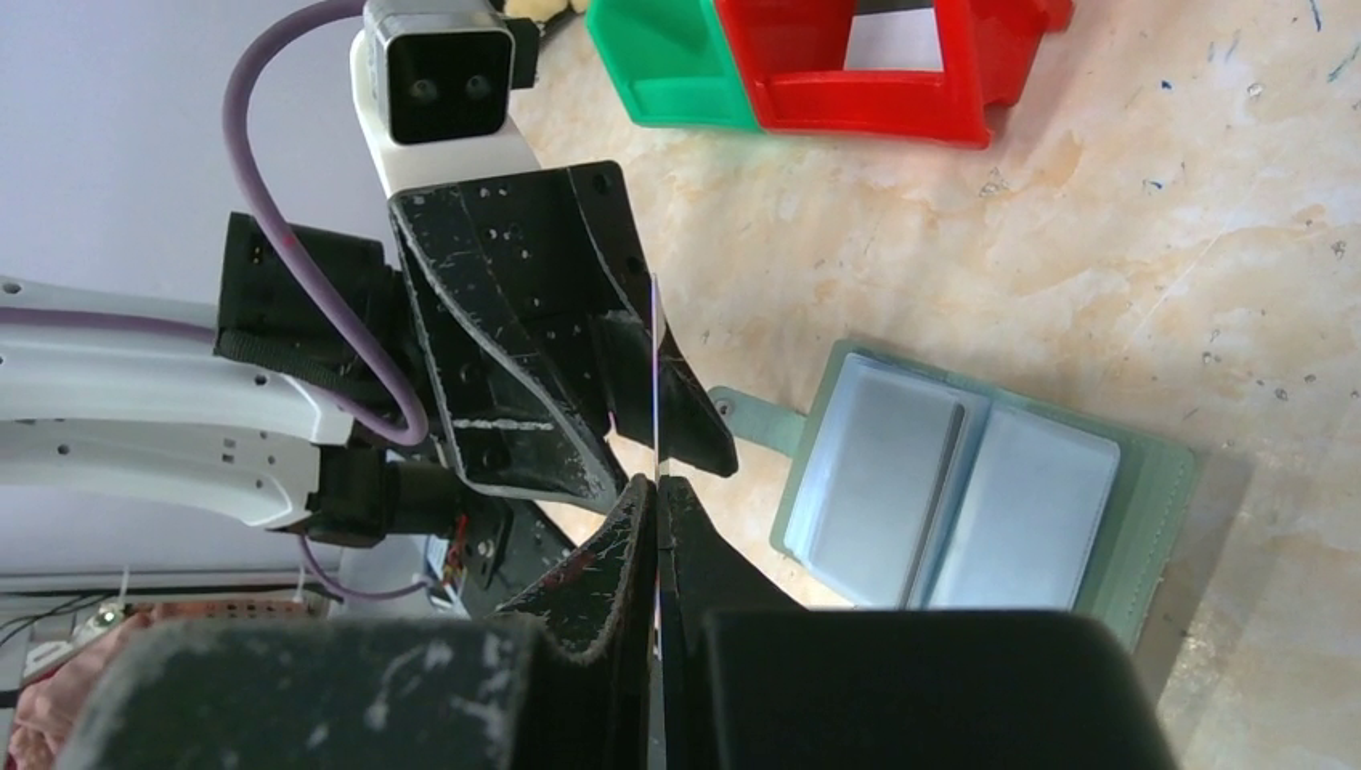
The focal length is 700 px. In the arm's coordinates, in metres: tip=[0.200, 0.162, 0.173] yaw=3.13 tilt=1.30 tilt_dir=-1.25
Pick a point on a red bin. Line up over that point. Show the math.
Red bin: at (814, 97)
Where the gripper would land: (988, 523)
Gap right in the picture ≈ -0.038 m
Gap up in the picture ≈ 0.182 m
Picture right, in the arm's axes = (cos(yaw), sin(yaw)) = (cos(3.13), sin(3.13)) = (-1.000, 0.012)
Picture up, in the arm's axes = (-sin(yaw), cos(yaw)) = (-0.012, -1.000)
Move = gap right × picture right + gap up × picture up = -0.038 × (-1.000, 0.012) + 0.182 × (-0.012, -1.000) = (0.036, -0.182) m
New position = tip + move = (0.200, 0.162) + (0.036, -0.182) = (0.236, -0.020) m
Length of the move = √(0.036² + (-0.182)²) = 0.186 m
Lined up already (within 0.02 m)? 0.186 ≥ 0.02, so no
